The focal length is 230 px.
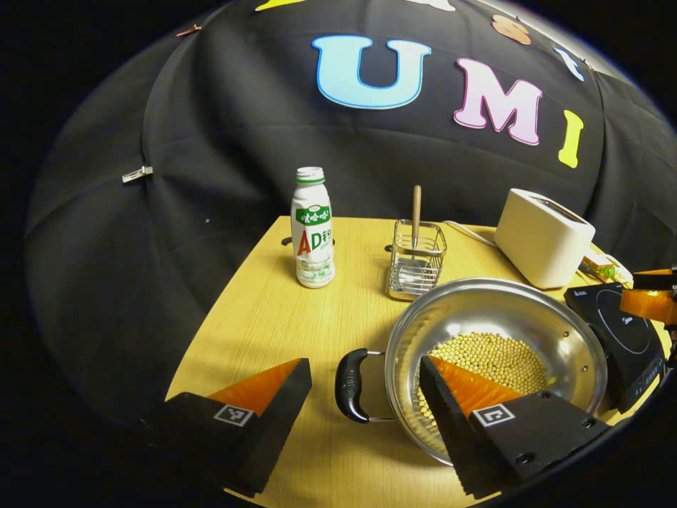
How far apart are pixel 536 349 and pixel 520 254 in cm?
26.5

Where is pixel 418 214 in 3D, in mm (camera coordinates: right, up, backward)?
(128, 73, -357)

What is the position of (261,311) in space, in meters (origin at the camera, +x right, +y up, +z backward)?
(-0.108, -0.088, -0.300)

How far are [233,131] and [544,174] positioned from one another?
1.042 metres

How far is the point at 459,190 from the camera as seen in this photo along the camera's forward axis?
0.638m

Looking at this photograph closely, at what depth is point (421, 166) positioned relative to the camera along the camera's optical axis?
1.965ft

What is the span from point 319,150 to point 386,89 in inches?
10.58

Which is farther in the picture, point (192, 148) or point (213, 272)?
point (213, 272)

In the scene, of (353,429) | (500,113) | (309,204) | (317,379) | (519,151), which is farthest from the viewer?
(519,151)

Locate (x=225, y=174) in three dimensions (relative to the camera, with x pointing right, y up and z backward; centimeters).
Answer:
(-31.8, 24.4, -55.1)

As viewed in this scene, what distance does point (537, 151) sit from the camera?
50.6 centimetres

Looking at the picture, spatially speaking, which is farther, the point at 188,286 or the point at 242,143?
the point at 188,286

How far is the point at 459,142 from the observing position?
544 millimetres

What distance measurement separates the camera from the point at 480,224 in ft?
2.318

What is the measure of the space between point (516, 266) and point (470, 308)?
26.5cm

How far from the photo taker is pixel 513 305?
232 mm

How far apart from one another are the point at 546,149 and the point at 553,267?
61.8 cm

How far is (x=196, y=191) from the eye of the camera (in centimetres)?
54.4

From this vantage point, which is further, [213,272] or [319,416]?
[213,272]

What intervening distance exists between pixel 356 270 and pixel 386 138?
427 mm

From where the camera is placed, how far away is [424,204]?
67.4cm

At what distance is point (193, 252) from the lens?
0.609 metres

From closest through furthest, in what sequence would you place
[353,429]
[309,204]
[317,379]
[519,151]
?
[353,429]
[317,379]
[309,204]
[519,151]
